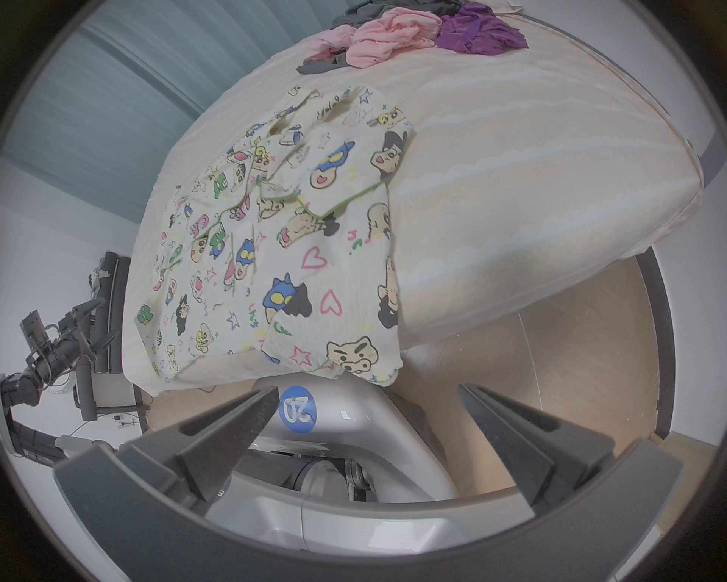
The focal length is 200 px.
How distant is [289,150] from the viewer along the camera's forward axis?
0.751 ft

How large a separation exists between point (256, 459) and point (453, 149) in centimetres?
51.9

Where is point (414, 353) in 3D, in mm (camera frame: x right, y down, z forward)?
(147, 175, 529)

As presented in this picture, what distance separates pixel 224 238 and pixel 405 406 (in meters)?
0.47

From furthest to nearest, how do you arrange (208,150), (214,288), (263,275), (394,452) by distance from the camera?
1. (208,150)
2. (394,452)
3. (214,288)
4. (263,275)

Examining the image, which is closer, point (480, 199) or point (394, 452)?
point (480, 199)

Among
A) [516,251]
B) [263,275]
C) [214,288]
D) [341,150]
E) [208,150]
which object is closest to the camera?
[516,251]

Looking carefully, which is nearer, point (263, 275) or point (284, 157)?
point (263, 275)

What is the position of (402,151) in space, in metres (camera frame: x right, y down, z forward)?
(0.040, -0.142, 0.171)

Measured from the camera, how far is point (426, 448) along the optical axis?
0.942 ft

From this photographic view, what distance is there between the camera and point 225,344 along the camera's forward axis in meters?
0.20

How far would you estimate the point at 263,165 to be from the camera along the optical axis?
0.767 feet

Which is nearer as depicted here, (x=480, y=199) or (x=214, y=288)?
(x=480, y=199)

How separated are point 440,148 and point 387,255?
12.5 cm

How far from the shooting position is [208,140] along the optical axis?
375 millimetres

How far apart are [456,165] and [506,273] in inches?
4.19

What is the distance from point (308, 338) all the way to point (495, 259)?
0.17 metres

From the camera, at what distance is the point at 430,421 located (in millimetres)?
464

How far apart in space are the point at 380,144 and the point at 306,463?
1.401ft

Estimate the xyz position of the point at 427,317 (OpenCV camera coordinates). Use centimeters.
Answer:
(5.4, 2.2, 15.7)

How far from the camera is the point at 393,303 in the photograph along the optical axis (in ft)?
0.50

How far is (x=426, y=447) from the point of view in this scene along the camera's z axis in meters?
0.29

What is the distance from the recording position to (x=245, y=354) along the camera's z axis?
0.20 metres
